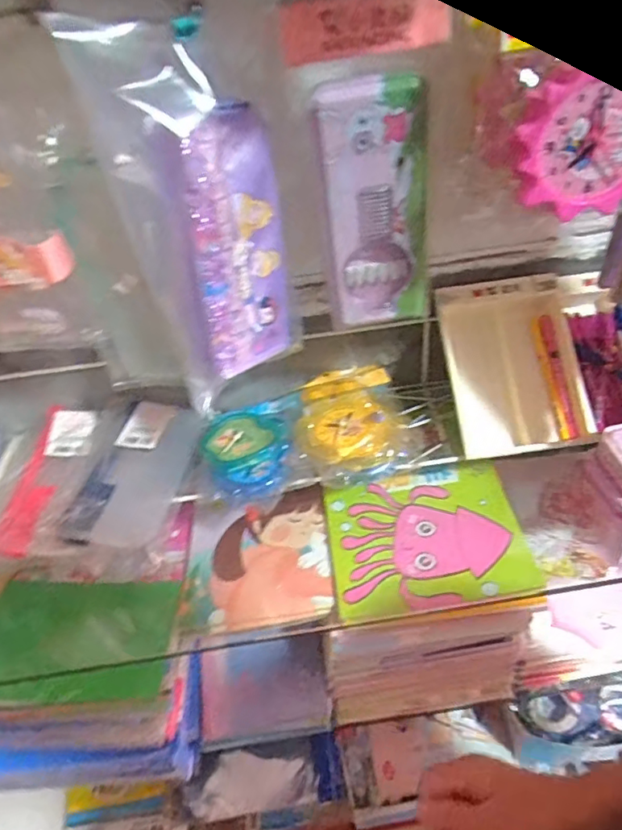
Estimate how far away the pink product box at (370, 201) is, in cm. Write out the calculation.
Endpoints: (366, 75), (392, 321)
Physical span ≈ 21.1 cm
Apparent span = √((392 - 366)² + (321 - 75)²) = 247 px
Focal length ≈ 560 px
Distance from the camera = focal length × physical span / apparent span = 560 × 21.1 / 247 = 47.8 cm
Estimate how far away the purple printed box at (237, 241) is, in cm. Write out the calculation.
Endpoints: (221, 105), (254, 368)
Physical span ≈ 22.8 cm
Apparent span = √((254 - 221)² + (368 - 105)²) = 265 px
Distance from the camera = focal length × physical span / apparent span = 560 × 22.8 / 265 = 48.2 cm
